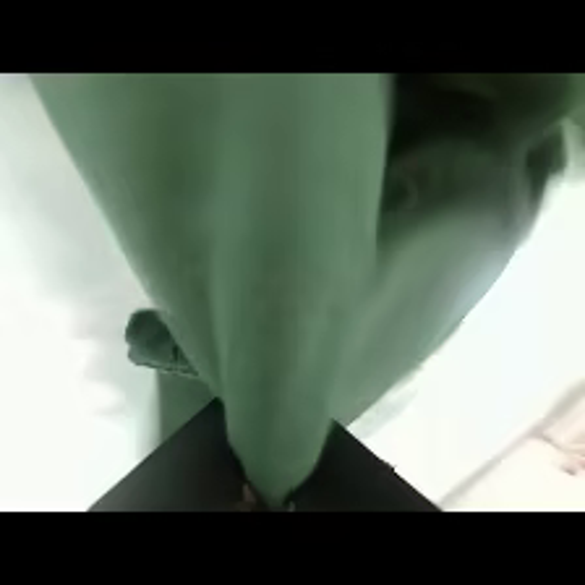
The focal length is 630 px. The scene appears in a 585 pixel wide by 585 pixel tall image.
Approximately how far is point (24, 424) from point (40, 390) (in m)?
0.017

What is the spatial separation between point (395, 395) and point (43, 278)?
17.1 cm

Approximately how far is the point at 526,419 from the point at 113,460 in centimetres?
21.1

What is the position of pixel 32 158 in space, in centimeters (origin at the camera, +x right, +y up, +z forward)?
(-9.2, 5.6, 24.1)

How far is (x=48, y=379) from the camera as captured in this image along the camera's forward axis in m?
0.271

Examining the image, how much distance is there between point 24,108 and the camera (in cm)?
23.1

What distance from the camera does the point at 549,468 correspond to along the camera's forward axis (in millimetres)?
339

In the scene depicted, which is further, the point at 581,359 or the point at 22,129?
the point at 581,359

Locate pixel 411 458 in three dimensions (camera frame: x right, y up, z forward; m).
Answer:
(0.071, -0.080, 0.320)

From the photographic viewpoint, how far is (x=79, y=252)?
25.7 centimetres

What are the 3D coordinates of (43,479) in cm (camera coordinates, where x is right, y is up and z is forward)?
(-10.4, -8.0, 28.4)

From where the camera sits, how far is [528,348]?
321 mm

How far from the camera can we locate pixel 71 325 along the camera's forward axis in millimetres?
266

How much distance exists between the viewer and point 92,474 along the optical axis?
0.947 feet

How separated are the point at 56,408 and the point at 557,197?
9.94 inches

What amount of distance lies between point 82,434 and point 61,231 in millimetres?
93

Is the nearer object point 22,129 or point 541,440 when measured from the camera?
point 22,129

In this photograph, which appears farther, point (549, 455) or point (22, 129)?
point (549, 455)

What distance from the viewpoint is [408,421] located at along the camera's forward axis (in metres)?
0.314

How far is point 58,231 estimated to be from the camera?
25.3 cm

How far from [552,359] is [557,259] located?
0.053 meters
